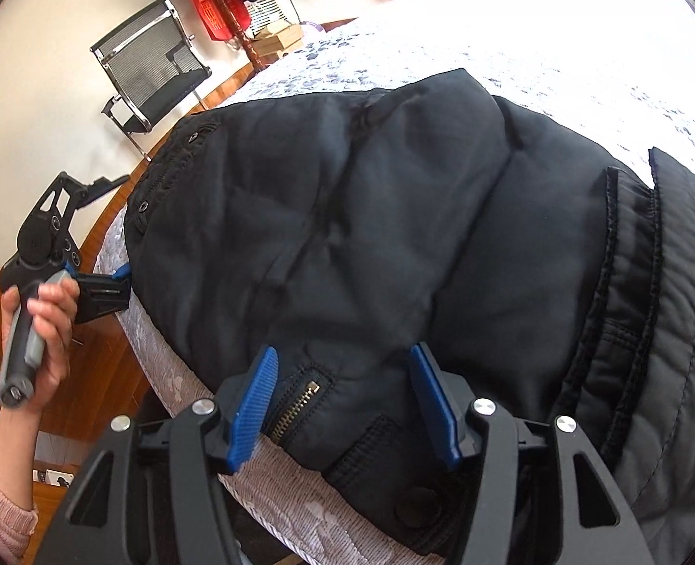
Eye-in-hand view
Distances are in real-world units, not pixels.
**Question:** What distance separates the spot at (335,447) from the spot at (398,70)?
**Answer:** 0.371m

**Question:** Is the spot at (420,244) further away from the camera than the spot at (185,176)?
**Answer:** nope

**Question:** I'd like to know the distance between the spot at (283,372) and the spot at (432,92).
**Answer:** 0.170m

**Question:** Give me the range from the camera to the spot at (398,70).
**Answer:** 0.281m

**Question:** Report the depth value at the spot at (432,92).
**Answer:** 0.139m

